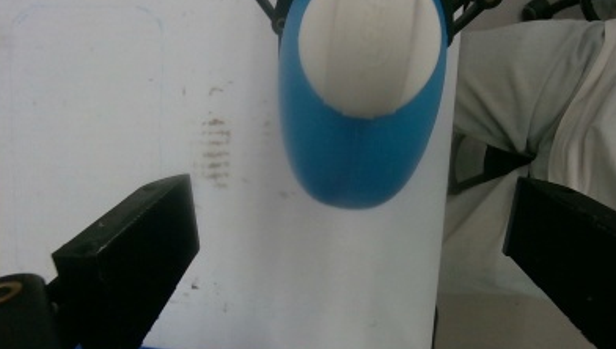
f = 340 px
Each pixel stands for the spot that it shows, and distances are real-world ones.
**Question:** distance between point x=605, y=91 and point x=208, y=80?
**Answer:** 44.7 centimetres

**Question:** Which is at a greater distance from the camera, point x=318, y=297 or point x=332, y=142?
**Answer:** Point x=318, y=297

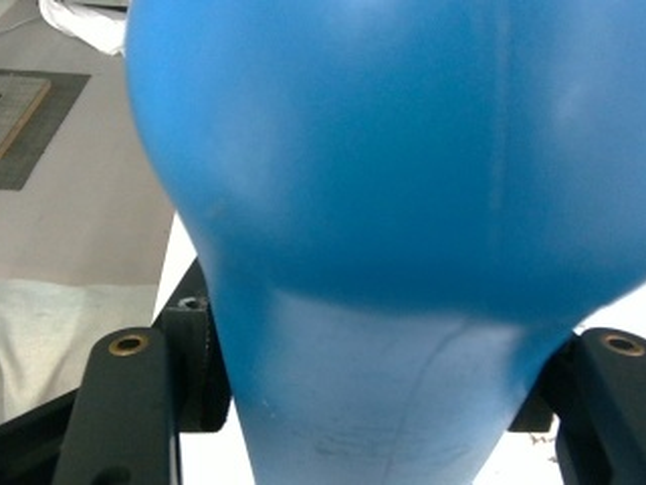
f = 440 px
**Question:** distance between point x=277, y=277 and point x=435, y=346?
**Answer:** 2.1 centimetres

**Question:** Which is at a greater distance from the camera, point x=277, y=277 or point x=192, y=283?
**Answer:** Point x=192, y=283

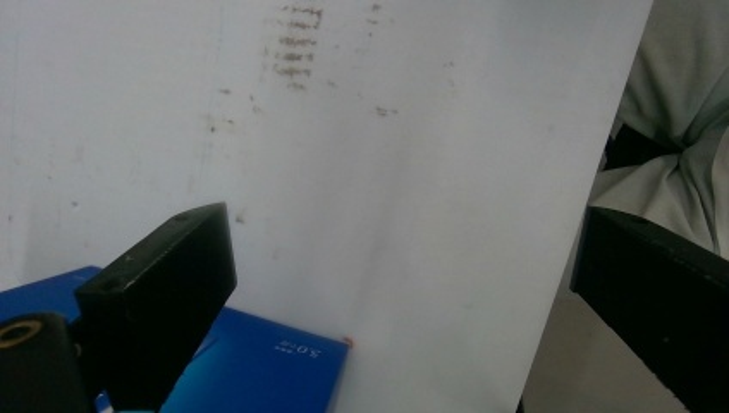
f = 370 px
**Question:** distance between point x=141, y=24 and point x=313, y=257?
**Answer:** 23.1 centimetres

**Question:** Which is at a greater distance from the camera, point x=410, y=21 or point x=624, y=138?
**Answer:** Point x=624, y=138

